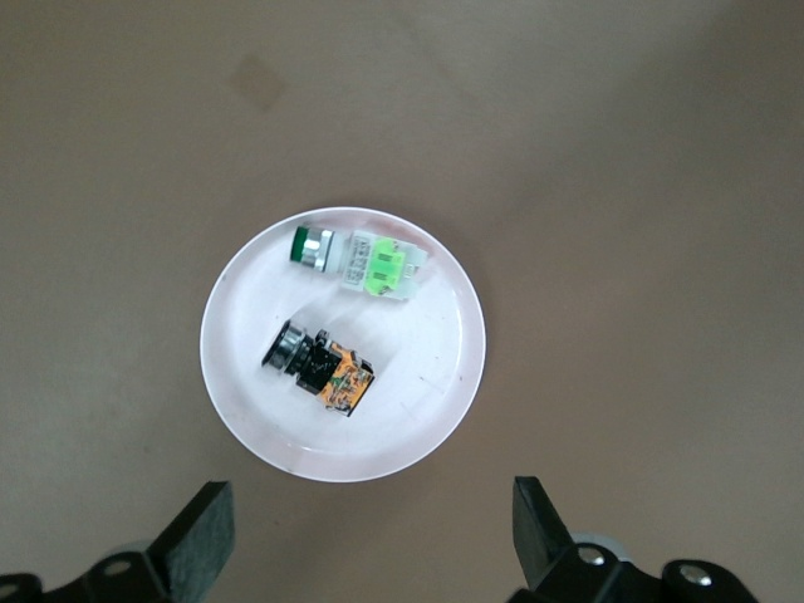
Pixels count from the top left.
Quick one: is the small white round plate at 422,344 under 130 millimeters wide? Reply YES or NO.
NO
